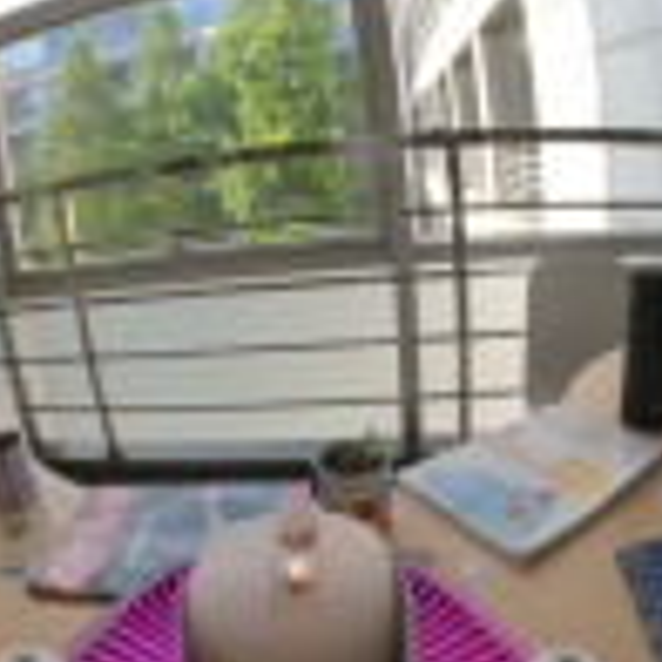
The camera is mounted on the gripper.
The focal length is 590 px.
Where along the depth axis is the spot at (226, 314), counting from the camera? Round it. approx. 200 centimetres
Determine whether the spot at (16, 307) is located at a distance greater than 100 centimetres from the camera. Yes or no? yes
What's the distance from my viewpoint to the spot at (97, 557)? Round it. approx. 56 centimetres
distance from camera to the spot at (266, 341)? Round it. approx. 201 centimetres
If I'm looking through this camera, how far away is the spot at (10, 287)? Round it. approx. 210 centimetres
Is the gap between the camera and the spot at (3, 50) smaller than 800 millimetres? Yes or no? no
